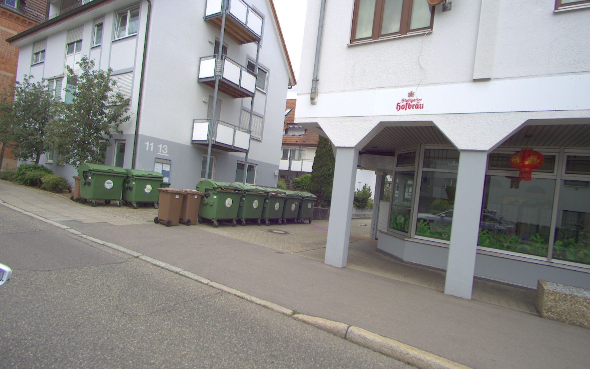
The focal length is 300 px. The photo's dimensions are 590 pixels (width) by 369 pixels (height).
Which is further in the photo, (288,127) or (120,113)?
(288,127)

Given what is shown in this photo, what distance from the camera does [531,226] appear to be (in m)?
9.18

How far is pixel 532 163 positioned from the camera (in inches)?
225

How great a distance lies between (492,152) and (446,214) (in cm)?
772

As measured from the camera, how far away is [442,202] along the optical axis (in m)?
12.4

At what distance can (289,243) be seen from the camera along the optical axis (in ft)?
28.5

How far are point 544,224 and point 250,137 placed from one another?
12438 mm

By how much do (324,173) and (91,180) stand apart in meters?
12.3

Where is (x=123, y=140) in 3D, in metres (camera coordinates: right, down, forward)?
(-7.49, -2.17, 13.11)

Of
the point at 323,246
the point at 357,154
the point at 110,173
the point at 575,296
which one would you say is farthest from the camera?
the point at 110,173

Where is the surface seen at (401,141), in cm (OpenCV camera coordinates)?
(276, -129, 796)

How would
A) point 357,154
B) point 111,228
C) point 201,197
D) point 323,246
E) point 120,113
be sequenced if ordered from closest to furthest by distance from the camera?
point 357,154, point 111,228, point 323,246, point 201,197, point 120,113

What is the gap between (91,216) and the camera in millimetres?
8923

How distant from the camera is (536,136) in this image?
6.65m

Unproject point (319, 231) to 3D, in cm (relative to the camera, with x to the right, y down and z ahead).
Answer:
(97, 152, 1252)

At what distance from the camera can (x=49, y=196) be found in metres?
11.5

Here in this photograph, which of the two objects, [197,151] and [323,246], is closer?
[323,246]

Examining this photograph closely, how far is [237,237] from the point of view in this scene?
859cm

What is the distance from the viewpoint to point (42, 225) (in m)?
7.32

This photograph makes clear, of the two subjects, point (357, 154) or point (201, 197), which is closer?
point (357, 154)

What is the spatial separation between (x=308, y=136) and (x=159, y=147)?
803 inches

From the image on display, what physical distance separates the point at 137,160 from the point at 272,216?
5.99 meters

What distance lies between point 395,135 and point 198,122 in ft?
34.8
